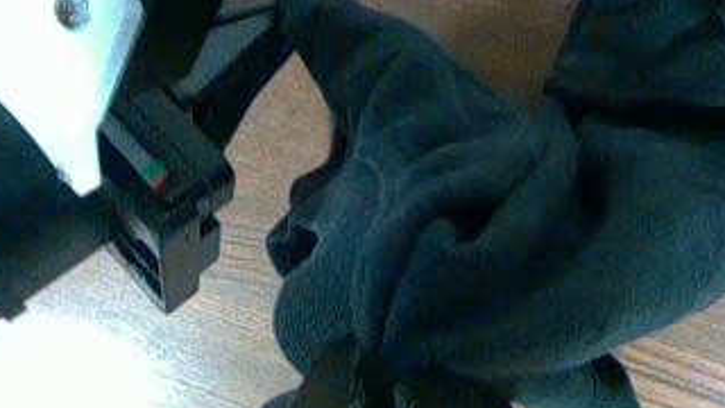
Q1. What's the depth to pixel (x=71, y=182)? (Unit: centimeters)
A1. Pixel (x=71, y=182) sits about 20.0 centimeters away.

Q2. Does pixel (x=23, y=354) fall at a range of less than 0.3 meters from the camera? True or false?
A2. False

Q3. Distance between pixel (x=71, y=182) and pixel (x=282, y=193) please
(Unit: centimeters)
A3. About 19.5 centimeters, straight-line.

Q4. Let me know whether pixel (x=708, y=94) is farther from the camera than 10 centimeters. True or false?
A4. True

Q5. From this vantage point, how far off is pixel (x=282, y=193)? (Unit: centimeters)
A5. It's roughly 39.2 centimeters from the lens.

